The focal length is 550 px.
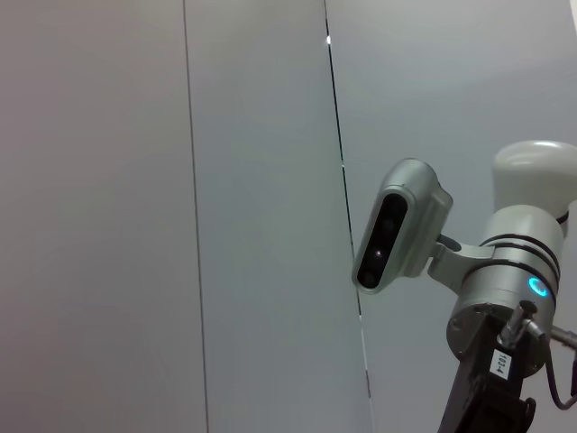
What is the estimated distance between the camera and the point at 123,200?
0.525 meters

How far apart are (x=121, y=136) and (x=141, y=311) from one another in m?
0.170

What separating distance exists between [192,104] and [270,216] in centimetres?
18.5

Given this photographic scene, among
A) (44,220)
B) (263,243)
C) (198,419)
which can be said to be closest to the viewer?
(44,220)

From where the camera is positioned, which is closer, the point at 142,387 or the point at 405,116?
the point at 142,387

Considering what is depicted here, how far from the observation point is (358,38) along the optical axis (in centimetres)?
93.0

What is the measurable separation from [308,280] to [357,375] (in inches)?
7.69

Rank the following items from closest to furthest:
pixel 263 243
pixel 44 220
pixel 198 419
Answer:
1. pixel 44 220
2. pixel 198 419
3. pixel 263 243

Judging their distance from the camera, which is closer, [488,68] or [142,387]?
[142,387]

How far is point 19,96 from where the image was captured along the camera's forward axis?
448 mm

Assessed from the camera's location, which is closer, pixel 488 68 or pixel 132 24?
pixel 132 24

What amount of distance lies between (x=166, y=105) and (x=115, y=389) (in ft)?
0.975

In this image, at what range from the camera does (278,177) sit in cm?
77.0

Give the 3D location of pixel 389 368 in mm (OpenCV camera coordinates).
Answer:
(171, 239, 880)

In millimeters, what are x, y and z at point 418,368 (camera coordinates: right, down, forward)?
(211, 232, 856)

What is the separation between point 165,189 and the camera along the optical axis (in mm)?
577

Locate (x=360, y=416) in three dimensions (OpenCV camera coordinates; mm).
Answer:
(121, 308, 862)

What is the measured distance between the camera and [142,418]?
1.648 feet

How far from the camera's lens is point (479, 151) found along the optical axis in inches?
32.40

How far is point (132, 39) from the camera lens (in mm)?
573

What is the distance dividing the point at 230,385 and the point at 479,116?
53.0 cm

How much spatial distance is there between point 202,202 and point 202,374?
0.618 ft

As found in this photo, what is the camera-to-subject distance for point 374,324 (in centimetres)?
89.7
